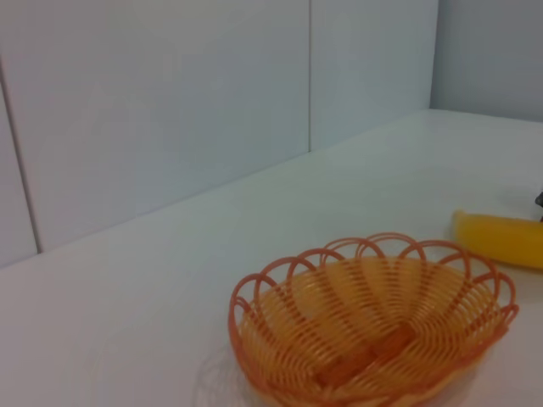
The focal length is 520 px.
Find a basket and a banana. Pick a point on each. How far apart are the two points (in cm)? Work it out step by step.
Basket: at (373, 340), depth ≈ 31.6 cm
Banana: at (500, 239), depth ≈ 41.1 cm
Difference across the image ≈ 13.1 cm
Depth difference = 41.1 - 31.6 = 9.5 cm
Distance = √(difference across the image² + depth difference²) = √(13.1² + 9.5²) = 16.2 cm
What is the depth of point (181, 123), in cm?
51.2
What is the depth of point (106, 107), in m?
0.446
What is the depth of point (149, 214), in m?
0.516
